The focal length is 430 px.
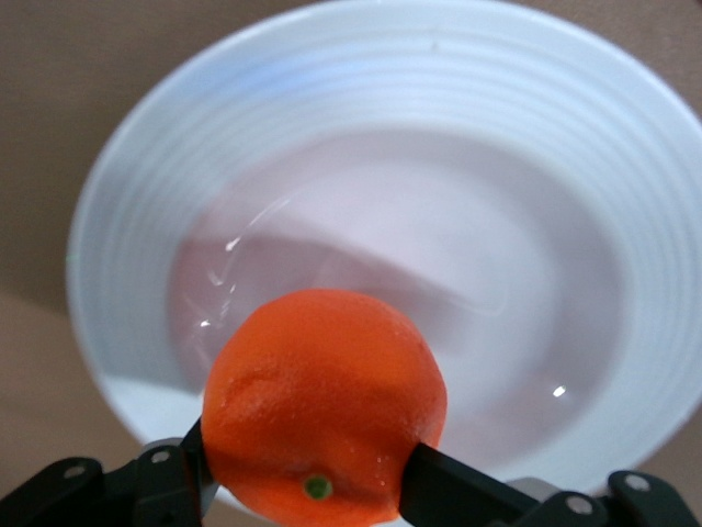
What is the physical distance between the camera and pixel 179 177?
0.461 feet

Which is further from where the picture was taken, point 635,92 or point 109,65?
point 109,65

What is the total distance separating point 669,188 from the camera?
12.2cm

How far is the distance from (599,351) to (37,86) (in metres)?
0.217

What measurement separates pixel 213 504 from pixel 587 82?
0.877 feet

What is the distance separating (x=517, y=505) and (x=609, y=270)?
0.275 ft

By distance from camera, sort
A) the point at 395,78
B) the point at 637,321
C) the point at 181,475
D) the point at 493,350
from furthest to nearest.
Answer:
the point at 493,350
the point at 637,321
the point at 395,78
the point at 181,475

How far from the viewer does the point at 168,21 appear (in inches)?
5.04

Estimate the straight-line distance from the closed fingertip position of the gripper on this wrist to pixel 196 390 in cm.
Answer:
6.3

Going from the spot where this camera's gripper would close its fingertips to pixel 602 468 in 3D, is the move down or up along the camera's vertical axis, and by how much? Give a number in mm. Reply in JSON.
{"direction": "down", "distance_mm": 23}

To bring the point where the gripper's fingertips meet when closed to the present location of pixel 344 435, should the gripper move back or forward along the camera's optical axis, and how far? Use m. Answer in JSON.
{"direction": "back", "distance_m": 0.057}

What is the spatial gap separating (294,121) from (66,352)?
15.8 cm

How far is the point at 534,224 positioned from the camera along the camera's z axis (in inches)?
5.63

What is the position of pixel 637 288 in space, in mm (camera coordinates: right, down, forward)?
(95, 7, 142)

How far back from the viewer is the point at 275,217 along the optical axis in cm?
15.2

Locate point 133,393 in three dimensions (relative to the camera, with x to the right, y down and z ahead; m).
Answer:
(-0.092, 0.052, 0.175)

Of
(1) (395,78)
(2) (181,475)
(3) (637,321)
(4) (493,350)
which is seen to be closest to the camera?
(2) (181,475)

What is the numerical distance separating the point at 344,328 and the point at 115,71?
0.363ft

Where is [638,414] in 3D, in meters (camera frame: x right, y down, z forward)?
(0.112, 0.057, 0.165)

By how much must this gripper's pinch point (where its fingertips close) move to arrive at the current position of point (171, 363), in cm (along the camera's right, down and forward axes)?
(-6.6, -2.2, 1.2)

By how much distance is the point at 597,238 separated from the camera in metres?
0.138

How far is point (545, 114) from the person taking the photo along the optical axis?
12.1 cm

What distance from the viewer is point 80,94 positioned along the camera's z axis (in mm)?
140

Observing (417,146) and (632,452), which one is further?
(632,452)

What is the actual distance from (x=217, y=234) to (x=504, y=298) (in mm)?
109

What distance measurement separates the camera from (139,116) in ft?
0.420

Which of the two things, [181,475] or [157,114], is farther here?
[157,114]
